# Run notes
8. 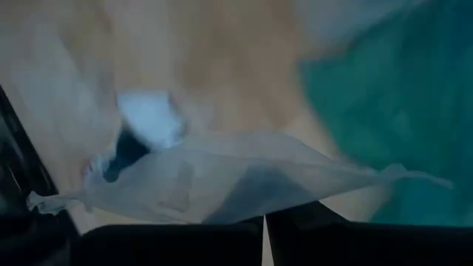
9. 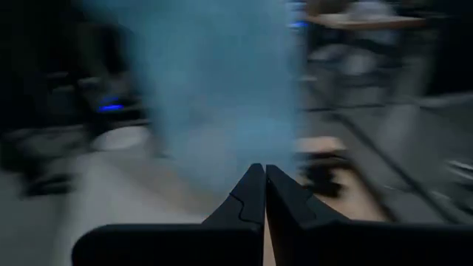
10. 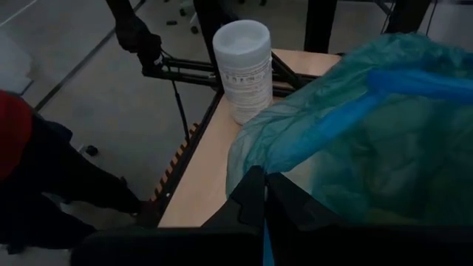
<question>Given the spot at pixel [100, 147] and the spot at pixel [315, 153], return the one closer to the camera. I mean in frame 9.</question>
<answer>The spot at pixel [100, 147]</answer>
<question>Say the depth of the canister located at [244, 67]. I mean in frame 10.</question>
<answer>0.443 meters</answer>
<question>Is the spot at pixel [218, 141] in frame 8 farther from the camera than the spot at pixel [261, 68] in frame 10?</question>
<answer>Nope</answer>
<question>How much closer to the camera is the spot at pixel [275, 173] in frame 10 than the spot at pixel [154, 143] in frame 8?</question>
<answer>0.275 meters</answer>
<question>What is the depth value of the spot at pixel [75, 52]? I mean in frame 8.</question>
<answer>0.380 meters</answer>
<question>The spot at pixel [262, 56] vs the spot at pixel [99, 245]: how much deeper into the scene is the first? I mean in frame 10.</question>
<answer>0.407 meters</answer>
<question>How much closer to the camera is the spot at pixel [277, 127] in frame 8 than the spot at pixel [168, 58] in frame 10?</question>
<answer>0.437 meters</answer>
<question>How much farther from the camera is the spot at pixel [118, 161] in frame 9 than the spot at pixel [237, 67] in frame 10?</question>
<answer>0.081 meters</answer>
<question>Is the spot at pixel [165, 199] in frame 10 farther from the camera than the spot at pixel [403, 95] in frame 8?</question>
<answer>Yep</answer>
